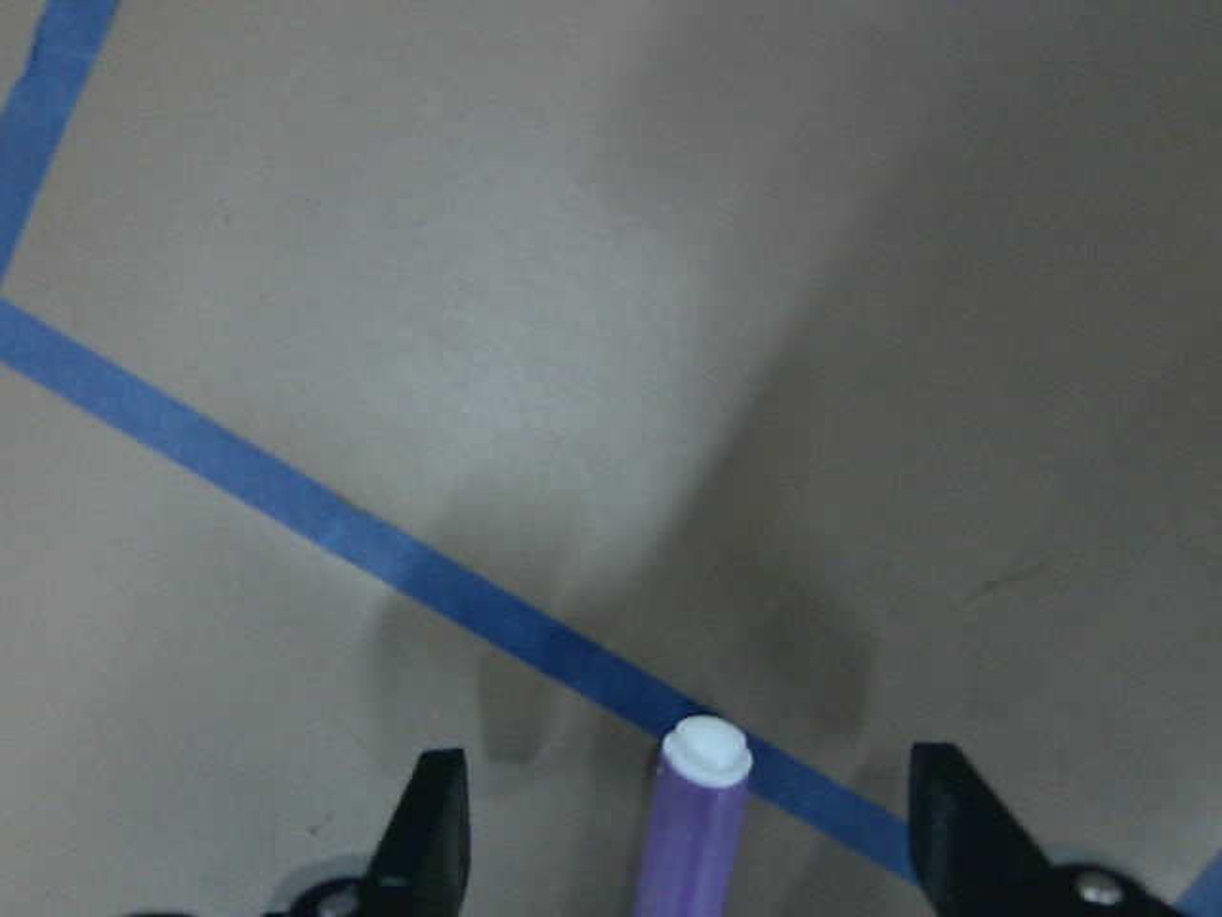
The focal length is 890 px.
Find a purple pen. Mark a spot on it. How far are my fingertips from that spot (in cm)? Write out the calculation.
Where the fingertips would meet: pixel (684, 779), depth ~ 16.0 cm
Purple pen: pixel (697, 810), depth ~ 14.9 cm
Forward = object depth - fingertip depth = 14.9 - 16.0 = -1.1 cm
Right of the fingertips ~ 0.1 cm
Down from the fingertips ~ 0.1 cm
Distance = sqrt(forward**2 + right**2 + down**2) = sqrt((-1.1)**2 + 0.1**2 + 0.1**2) = 1.1 cm
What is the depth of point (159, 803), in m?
0.17
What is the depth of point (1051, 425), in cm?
14.3
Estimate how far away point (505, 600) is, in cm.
15.4
